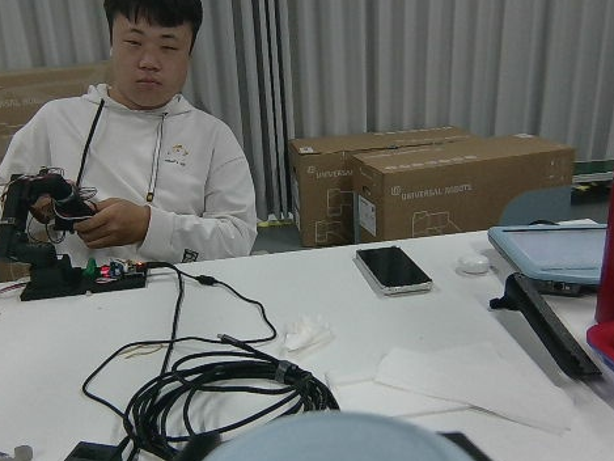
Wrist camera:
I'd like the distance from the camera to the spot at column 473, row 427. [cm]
About 63.1 cm
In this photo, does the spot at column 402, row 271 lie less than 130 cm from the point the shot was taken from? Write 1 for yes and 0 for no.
1
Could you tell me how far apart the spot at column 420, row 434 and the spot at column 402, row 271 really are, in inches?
About 32.9 in
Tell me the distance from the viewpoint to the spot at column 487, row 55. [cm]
About 340.5 cm
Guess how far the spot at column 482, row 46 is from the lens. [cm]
About 338.1 cm
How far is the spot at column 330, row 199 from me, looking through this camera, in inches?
About 119.7 in
